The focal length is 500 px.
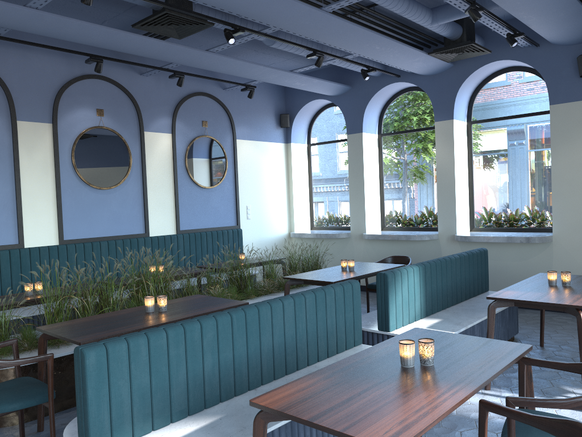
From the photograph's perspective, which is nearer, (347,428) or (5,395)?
(347,428)

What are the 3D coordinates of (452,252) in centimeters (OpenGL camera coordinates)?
(240, -50, -749)

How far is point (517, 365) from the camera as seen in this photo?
4.60 metres

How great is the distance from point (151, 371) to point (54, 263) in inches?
172

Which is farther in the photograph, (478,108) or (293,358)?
(478,108)

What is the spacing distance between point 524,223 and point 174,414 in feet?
20.3

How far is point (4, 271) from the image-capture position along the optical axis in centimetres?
586

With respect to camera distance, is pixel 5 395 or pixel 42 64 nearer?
pixel 5 395

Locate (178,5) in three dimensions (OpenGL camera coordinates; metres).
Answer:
(-1.14, 2.16, -5.11)

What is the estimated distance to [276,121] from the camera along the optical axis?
9.39 meters

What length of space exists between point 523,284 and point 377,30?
3.88 m

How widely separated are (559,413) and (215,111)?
21.3 feet

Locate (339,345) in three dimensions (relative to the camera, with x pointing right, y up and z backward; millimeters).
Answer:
(356, -931, -3694)

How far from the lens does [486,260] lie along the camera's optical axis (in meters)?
5.79

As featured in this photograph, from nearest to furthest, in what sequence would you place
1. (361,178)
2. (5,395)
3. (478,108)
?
(5,395), (478,108), (361,178)

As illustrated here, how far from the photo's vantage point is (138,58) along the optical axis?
23.8 feet

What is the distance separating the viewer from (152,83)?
7433mm

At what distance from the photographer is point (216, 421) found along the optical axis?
104 inches

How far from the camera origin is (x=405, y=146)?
847 centimetres

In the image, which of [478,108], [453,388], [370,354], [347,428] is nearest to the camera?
[347,428]

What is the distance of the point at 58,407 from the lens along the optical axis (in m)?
3.96

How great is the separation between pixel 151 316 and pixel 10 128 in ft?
11.9

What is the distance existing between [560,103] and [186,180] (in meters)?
5.33
